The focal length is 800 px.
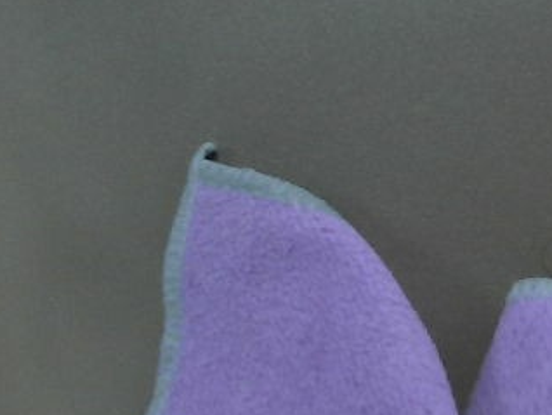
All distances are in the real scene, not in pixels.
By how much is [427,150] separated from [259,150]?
0.04 meters

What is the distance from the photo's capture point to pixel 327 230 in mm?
184

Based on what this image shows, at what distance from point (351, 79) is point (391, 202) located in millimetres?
31

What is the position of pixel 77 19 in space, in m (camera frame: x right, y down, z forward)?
(-0.047, -0.045, 0.202)

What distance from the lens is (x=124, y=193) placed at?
0.665ft

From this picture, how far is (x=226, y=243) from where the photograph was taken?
191mm

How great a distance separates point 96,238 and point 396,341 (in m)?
0.08

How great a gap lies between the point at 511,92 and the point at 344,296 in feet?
0.20

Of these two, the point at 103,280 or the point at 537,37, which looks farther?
the point at 103,280

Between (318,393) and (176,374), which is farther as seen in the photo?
(176,374)

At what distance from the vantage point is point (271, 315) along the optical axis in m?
0.18

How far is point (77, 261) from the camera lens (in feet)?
0.68

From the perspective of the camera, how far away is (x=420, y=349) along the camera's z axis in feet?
0.56

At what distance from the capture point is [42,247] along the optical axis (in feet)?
0.68

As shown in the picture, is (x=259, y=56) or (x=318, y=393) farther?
(x=259, y=56)

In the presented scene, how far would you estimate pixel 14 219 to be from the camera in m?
0.21

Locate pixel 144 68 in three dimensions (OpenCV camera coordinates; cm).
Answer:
(-3.1, -3.3, 20.0)

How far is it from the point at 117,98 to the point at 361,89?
0.06 metres

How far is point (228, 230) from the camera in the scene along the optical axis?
0.627 ft

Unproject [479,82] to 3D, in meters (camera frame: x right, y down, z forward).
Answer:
(0.048, -0.029, 0.185)
